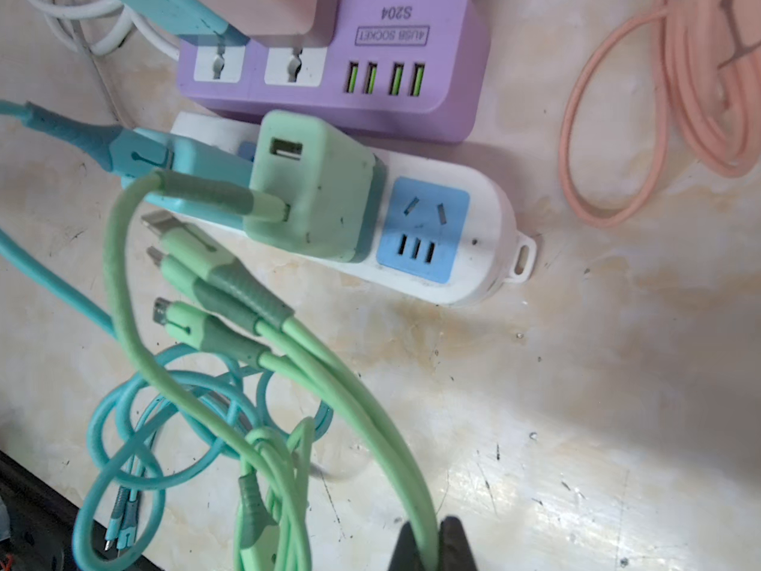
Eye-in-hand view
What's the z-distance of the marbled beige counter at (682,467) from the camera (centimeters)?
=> It's 14.9 cm away.
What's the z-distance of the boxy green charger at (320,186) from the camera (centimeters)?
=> It's 13.0 cm away.
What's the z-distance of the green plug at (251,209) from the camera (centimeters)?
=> It's 11.9 cm away.
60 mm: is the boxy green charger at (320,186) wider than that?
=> nope
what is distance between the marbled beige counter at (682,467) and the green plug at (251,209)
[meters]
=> roughly 0.170 m
